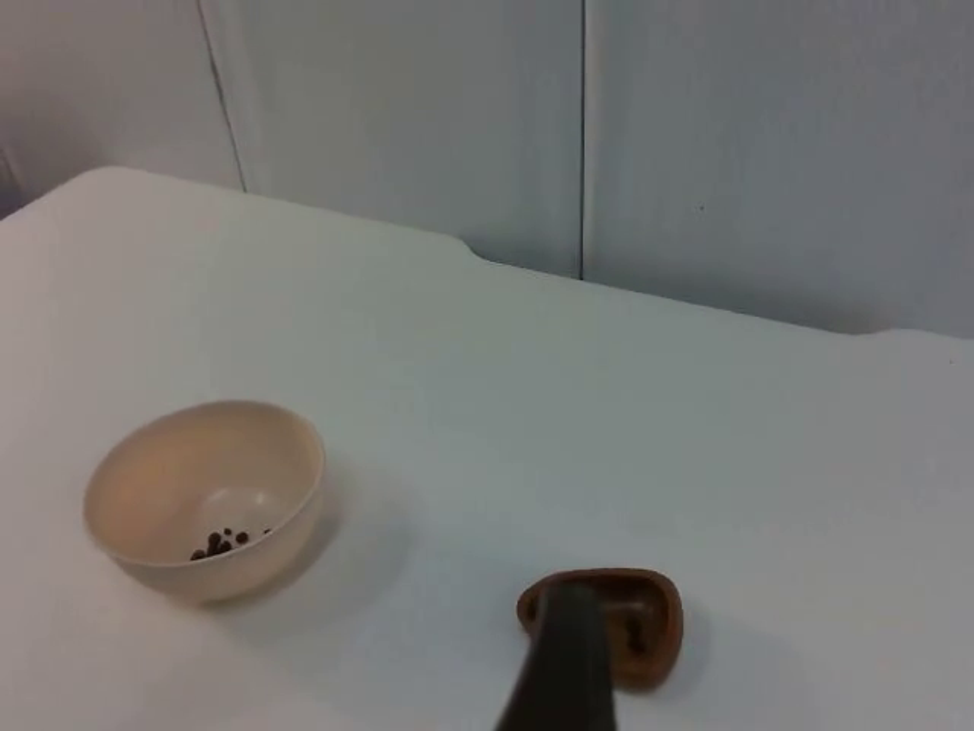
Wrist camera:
Width of the bowl at x=229, y=468 please. (Unit: inches) Just the number.
5.7
what depth is the bowl at x=229, y=468 at
(Unit: inches) Just the number.
25.4
